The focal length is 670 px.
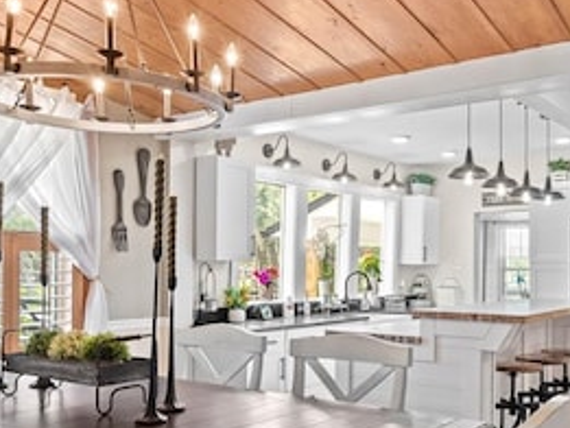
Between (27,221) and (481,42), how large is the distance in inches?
115

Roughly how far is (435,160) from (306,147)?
1.81m

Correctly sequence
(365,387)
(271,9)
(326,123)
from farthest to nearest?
(326,123) → (271,9) → (365,387)

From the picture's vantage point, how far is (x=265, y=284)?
5.88 m

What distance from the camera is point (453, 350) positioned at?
140 inches

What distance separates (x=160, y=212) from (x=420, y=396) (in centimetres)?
232

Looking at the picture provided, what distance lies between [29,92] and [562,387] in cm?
349

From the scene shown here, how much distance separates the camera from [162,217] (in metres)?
1.87

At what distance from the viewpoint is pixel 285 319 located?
5579mm

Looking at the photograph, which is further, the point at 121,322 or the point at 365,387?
the point at 121,322

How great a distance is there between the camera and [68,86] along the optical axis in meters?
4.62

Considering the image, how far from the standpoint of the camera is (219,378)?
292 cm

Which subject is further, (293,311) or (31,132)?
(293,311)

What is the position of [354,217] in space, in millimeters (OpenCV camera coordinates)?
(756, 44, 7013)

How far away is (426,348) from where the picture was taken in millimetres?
3645

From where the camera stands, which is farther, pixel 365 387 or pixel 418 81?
pixel 418 81

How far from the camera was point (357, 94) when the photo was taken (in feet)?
12.6

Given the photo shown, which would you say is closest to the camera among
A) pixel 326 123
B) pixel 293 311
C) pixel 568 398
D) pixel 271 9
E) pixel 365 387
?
pixel 568 398

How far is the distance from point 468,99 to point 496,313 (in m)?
1.14

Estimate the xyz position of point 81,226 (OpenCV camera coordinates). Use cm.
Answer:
(-125, 9, 445)

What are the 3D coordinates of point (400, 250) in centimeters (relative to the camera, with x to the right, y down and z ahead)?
(132, 41, 743)

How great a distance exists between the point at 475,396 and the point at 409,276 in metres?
4.25

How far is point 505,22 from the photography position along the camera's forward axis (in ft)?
9.68
